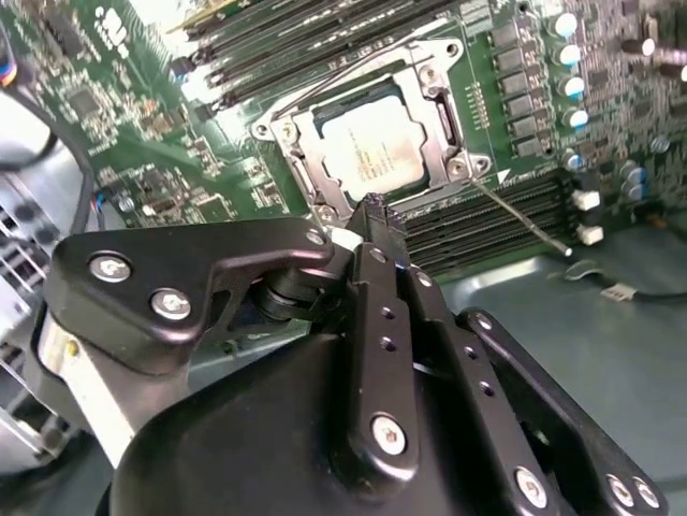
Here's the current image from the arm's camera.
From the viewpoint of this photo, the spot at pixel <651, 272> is 0.197 meters away.
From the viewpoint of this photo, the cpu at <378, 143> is 0.200 meters away.
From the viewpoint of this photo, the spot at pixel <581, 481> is 0.080 meters away.
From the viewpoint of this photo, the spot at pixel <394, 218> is 0.157 meters away.
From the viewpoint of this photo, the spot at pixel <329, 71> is 0.190 meters away.
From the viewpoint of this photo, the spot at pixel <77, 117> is 0.207 meters away.
